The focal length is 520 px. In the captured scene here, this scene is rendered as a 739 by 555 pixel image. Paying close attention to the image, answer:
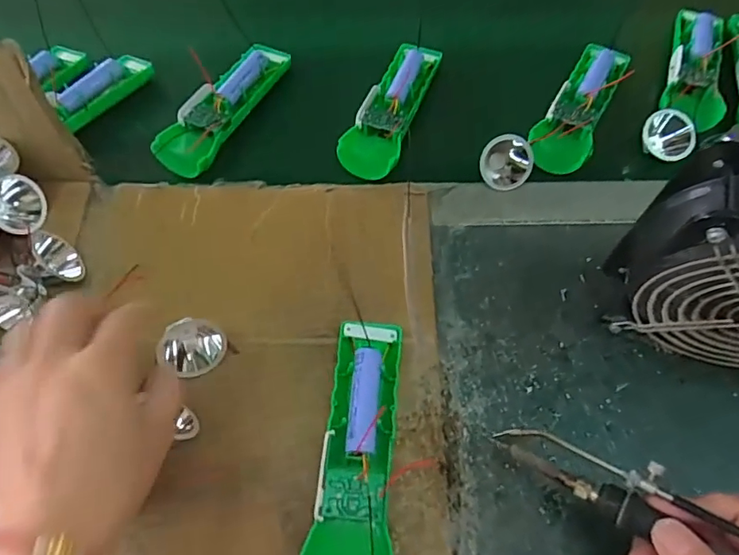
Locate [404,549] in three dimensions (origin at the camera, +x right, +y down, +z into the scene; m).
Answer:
(0.021, 0.162, 0.310)

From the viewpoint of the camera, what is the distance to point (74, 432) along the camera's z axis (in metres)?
0.219

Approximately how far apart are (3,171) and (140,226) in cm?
9.6

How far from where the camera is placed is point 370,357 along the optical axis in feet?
1.095

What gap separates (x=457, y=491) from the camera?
327 millimetres

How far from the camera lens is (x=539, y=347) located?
370mm

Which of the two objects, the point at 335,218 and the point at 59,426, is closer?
the point at 59,426

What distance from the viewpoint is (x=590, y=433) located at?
34.5cm

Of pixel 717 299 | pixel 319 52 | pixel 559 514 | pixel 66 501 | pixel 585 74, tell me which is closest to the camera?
pixel 66 501

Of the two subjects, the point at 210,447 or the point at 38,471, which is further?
the point at 210,447

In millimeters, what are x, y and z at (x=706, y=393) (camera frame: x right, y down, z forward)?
(228, 79, 353)

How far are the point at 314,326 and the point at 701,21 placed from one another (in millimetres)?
415

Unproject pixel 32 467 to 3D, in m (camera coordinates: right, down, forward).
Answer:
(-0.138, 0.078, 0.214)

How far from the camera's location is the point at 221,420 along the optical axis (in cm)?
34.2

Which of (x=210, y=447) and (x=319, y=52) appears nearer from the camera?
(x=210, y=447)

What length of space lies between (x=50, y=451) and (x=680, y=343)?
365 mm

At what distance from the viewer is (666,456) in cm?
34.2

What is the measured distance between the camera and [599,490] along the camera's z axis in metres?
0.287

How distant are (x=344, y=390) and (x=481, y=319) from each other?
116 millimetres

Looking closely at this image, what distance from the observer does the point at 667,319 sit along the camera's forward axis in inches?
12.93

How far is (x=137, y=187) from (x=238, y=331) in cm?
15.1

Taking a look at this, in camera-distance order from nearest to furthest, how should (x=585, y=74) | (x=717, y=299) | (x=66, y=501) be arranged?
(x=66, y=501) → (x=717, y=299) → (x=585, y=74)

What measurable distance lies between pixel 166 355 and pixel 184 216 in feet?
0.411
